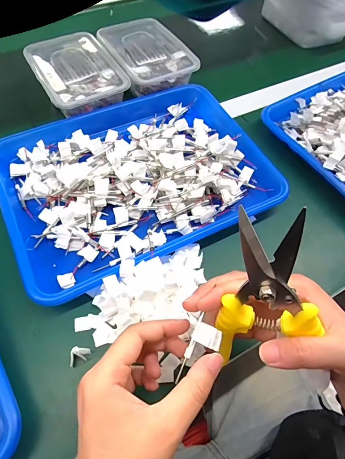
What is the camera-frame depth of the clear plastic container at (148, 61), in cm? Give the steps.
Edge pixels: (96, 34), (200, 66)
Real size parallel to the image plane ≈ 18.5 cm
Size in the image = sqrt((200 - 96)^2 + (66 - 34)^2) = 109 px
Focal length ≈ 300 px
Depth = focal length * real size / size in the image = 300 * 18.5 / 109 = 50.9 cm
